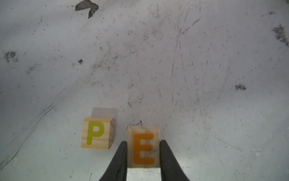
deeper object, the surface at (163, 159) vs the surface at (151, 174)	surface at (151, 174)
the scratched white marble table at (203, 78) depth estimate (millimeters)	125
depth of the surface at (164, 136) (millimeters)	120
